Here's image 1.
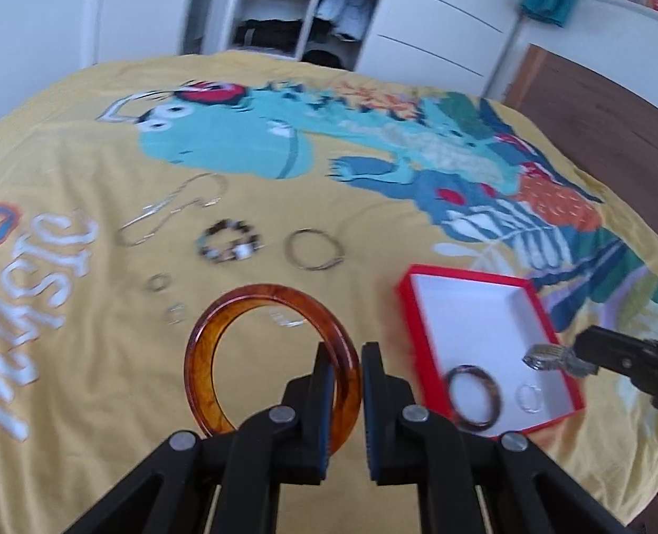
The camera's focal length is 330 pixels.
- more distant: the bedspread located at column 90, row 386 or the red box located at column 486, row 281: red box
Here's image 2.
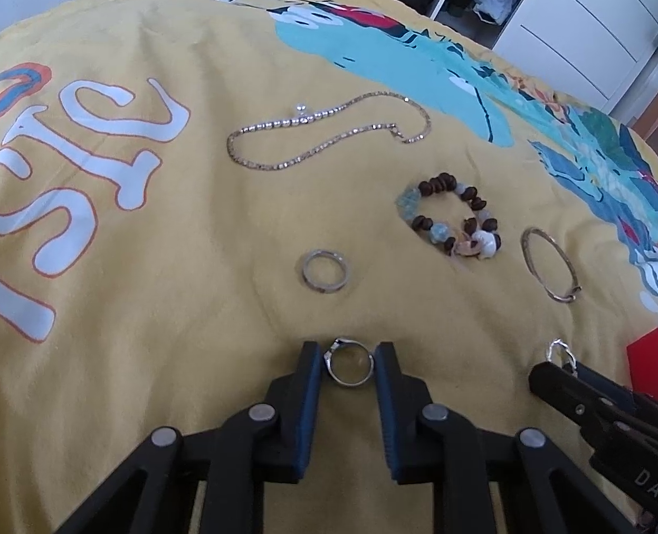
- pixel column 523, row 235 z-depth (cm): 21
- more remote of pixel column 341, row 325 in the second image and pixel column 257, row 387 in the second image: pixel column 341, row 325 in the second image
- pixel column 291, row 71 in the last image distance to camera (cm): 23
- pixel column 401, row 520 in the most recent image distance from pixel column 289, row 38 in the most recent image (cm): 39
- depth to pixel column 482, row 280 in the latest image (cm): 17
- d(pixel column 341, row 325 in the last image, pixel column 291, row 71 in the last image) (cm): 22
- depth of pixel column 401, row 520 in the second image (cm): 8
